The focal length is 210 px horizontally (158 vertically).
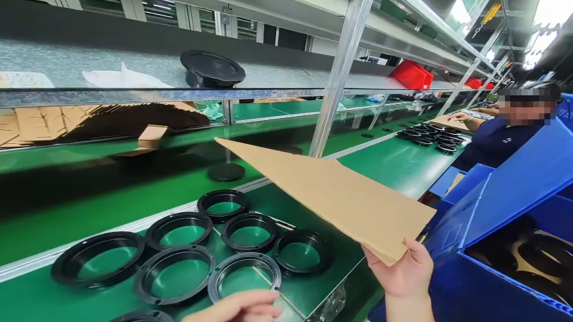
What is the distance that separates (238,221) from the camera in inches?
19.83

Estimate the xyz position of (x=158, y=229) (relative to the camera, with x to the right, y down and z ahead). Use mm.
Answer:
(-267, 191, 469)

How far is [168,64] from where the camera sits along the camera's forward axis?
49.5 centimetres

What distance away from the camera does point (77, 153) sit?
3.001ft

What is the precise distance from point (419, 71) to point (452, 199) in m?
0.966

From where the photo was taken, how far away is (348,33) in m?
0.556

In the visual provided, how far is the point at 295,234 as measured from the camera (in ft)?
1.718

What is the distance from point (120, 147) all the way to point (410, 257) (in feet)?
3.515

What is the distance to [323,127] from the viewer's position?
744 millimetres

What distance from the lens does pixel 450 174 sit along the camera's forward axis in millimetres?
1044

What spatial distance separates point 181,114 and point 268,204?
807mm

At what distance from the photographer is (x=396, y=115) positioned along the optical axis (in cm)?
352.0

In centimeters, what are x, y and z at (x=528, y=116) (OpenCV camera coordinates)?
(115.4, -28.6, 91.6)

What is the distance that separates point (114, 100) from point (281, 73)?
1.523ft

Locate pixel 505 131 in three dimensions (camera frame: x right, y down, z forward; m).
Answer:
(1.267, -0.227, 1.119)

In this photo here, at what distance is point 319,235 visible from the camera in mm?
462
